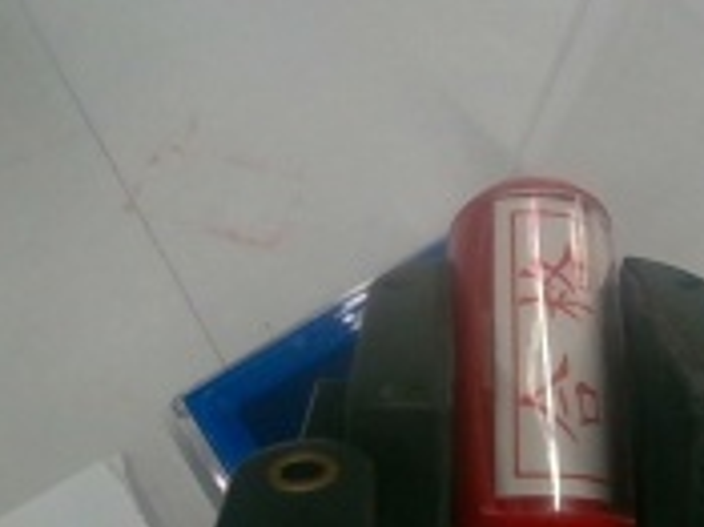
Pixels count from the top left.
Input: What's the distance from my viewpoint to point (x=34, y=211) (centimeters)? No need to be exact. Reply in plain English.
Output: The depth of point (x=34, y=211) is 24 centimeters.
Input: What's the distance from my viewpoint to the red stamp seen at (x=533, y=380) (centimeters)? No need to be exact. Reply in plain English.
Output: The depth of the red stamp seen at (x=533, y=380) is 9 centimeters.
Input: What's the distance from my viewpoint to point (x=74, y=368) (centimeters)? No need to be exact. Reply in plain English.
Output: The depth of point (x=74, y=368) is 21 centimeters.
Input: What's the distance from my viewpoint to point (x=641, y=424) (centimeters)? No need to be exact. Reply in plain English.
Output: The depth of point (x=641, y=424) is 8 centimeters.
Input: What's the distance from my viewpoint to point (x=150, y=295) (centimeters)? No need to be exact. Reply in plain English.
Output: The depth of point (x=150, y=295) is 22 centimeters.
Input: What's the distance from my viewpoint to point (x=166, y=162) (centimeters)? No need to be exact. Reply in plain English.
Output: The depth of point (x=166, y=162) is 24 centimeters.
